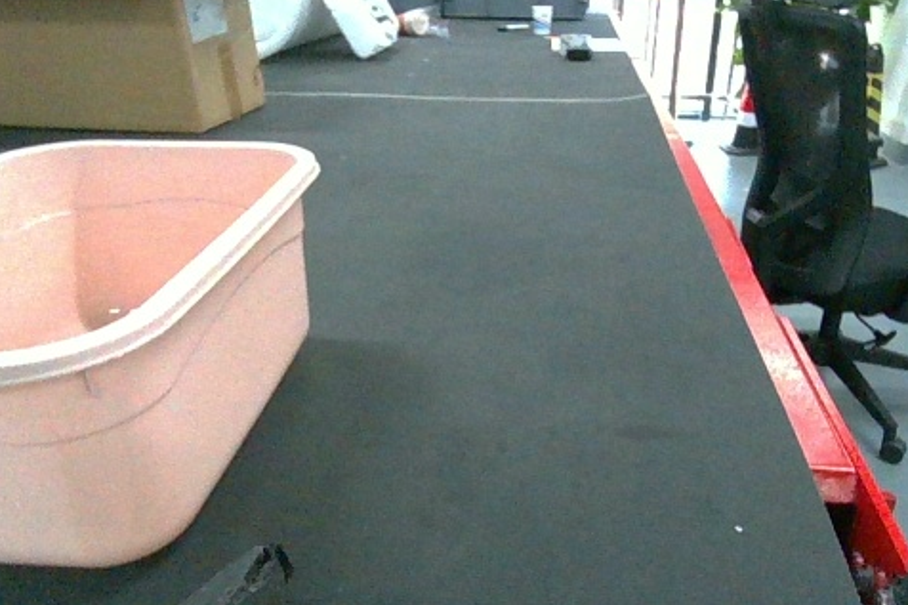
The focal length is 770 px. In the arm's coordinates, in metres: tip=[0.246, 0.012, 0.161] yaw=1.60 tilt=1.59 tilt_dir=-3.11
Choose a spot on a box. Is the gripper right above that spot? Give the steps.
Box: pixel (128, 401)
Where the gripper would land: below the picture
Error right in the picture ≈ -0.187 m
Error up in the picture ≈ 0.217 m
Picture right, in the arm's axes = (cos(yaw), sin(yaw)) = (cos(1.60), sin(1.60)) = (-0.029, 1.000)
Picture up, in the arm's axes = (-sin(yaw), cos(yaw)) = (-1.000, -0.029)
Move = error right × picture right + error up × picture up = -0.187 × (-0.029, 1.000) + 0.217 × (-1.000, -0.029) = (-0.212, -0.193) m
Goal = tip + move = (0.246, 0.012) + (-0.212, -0.193) = (0.034, -0.181) m
Distance to move = √((-0.212)² + (-0.193)²) = 0.287 m
Lined up (within 0.02 m)? 0.287 ≥ 0.02, so no
